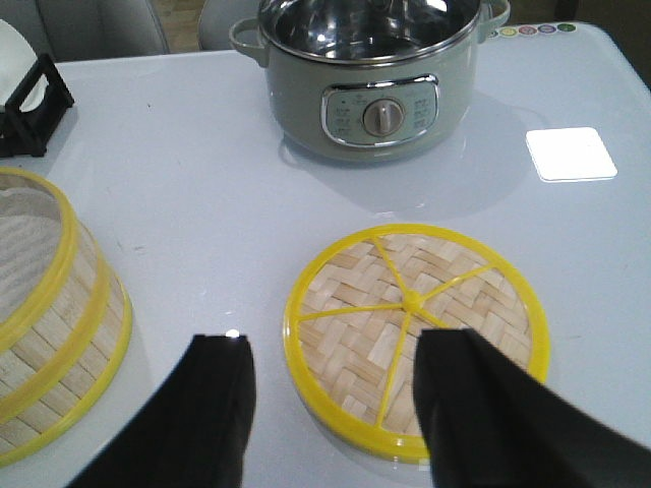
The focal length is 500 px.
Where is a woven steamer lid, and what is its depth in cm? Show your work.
Pixel: (390, 282)
Edge pixels: (305, 401), (509, 264)
Size in the image = √((509 - 305)² + (401 - 264)²) = 246 px
Real size ≈ 21.9 cm
Distance from the camera = focal length · real size / size in the image = 500 · 21.9 / 246 = 44.5 cm
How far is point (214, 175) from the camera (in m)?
0.600
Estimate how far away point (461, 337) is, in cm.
10.8
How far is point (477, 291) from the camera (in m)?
0.431
